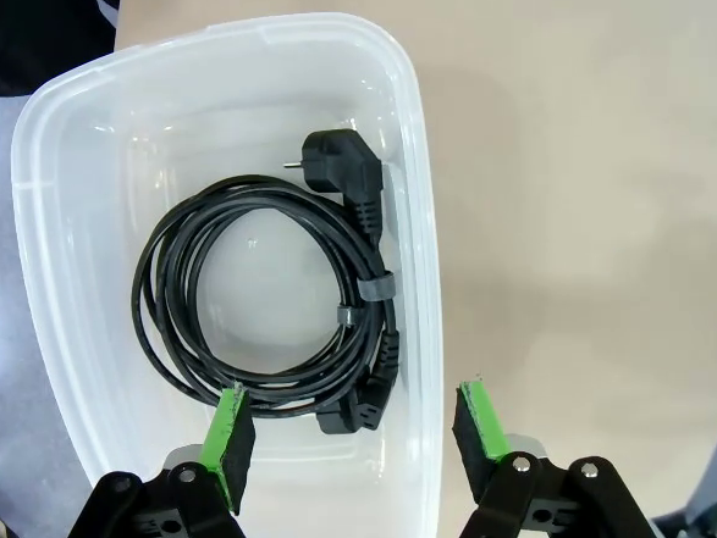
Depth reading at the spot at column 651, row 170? That's 28.8 cm.
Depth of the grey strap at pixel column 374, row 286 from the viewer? I'd estimate 24.8 cm.
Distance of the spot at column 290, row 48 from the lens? 18.0 cm or so.
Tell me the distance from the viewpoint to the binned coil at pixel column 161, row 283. About 27.5 cm from the camera.
